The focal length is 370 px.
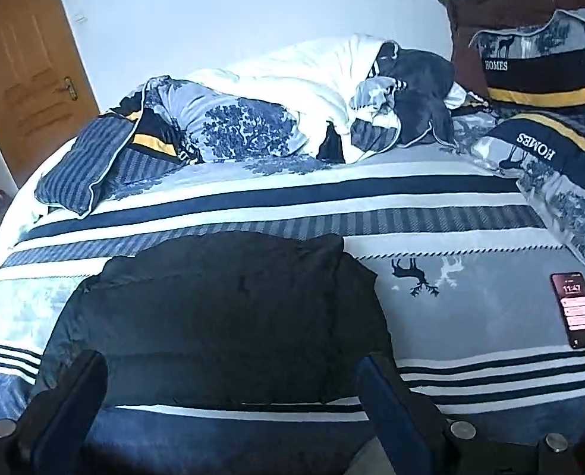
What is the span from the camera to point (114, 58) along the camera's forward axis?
190.0 cm

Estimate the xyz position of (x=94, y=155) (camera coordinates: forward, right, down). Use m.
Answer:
(1.115, -0.677, -0.295)

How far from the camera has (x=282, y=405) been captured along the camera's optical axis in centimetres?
44.3

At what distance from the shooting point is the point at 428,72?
1107 mm

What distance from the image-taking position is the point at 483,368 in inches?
17.29

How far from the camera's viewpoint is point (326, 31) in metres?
1.896

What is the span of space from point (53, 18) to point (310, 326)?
248.5 cm

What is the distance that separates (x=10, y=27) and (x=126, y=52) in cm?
95.7

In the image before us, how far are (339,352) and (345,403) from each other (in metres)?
0.070

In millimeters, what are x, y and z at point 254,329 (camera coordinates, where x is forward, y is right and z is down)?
(449, -47, 116)

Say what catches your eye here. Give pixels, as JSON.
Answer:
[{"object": "phone", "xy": [578, 310]}]

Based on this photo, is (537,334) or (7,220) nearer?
(537,334)

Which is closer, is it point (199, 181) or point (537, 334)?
point (537, 334)

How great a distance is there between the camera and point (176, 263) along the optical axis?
54.9 centimetres

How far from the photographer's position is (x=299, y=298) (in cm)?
47.8

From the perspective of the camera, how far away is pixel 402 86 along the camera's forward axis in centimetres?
108.5

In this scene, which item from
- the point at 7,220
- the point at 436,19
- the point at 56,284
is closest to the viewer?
the point at 56,284

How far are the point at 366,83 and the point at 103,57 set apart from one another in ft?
5.849
